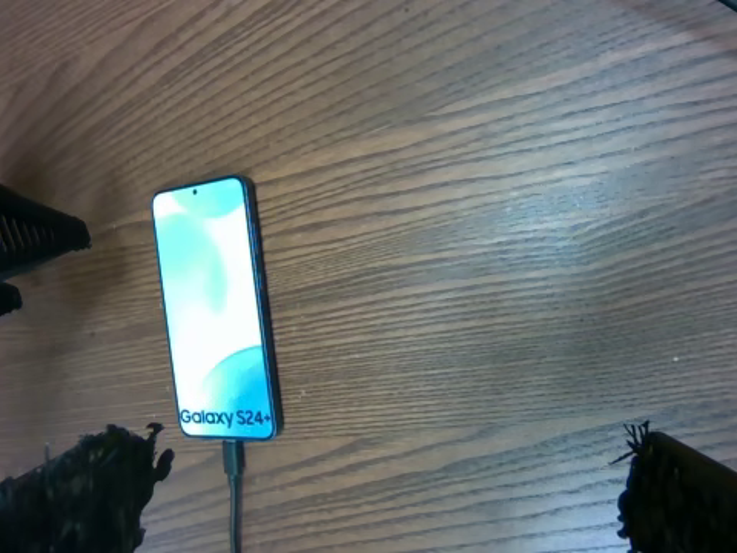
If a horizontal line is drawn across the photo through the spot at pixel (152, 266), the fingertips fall below it.
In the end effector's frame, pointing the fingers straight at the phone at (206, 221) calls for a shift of 11.4 centimetres left and 2.4 centimetres down.
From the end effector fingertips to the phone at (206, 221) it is 24.2 centimetres.
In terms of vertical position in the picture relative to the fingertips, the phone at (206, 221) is further up.
